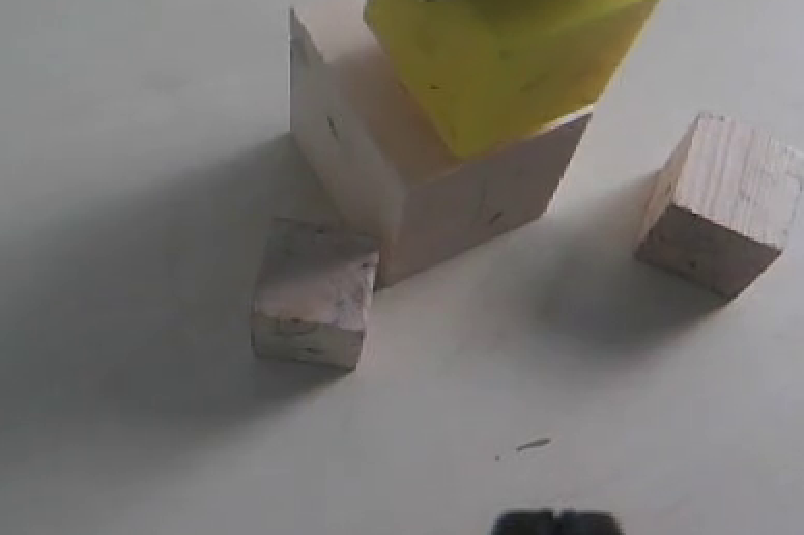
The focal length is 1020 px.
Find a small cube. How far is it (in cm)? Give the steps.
Pixel: (728, 191)
Edge pixels: (691, 279), (756, 131)
Span in the image = √((756 - 691)² + (279 - 131)²) = 162 px
Actual span ≈ 6.6 cm
Distance from the camera = focal length · actual span / span in the image = 1020 · 6.6 / 162 = 41.6 cm
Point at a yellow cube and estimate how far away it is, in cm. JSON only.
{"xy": [502, 57], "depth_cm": 28.1}
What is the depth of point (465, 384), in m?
0.398
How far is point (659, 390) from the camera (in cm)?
41.7
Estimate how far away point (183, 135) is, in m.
0.411
